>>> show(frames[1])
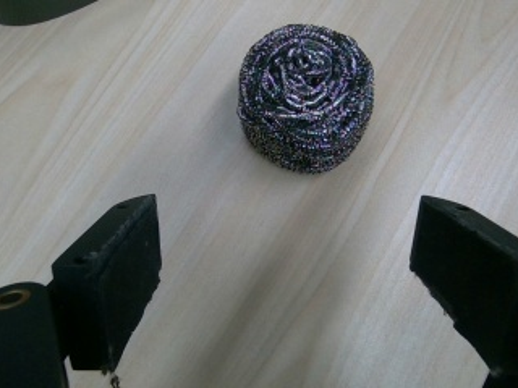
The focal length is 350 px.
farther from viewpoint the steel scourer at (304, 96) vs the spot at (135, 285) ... the steel scourer at (304, 96)
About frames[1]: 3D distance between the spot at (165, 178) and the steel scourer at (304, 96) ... 3.1 in
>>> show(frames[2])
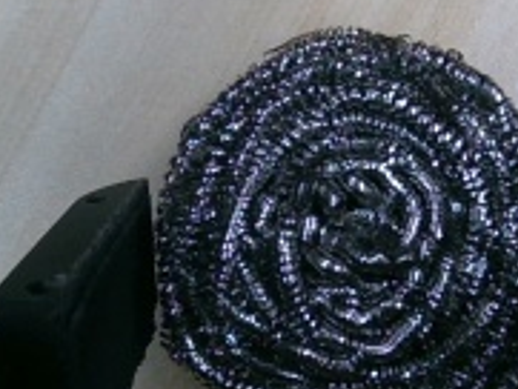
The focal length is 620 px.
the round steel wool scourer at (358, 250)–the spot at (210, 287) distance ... 0.8 in
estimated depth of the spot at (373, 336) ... 3.0 in
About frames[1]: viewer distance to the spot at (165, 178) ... 6.7 in
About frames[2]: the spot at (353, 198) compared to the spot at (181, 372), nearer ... the spot at (353, 198)
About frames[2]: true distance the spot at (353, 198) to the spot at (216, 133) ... 0.8 in
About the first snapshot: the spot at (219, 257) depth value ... 6.3 in
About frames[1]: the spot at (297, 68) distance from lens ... 5.4 in
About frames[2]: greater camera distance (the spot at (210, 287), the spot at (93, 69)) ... the spot at (93, 69)
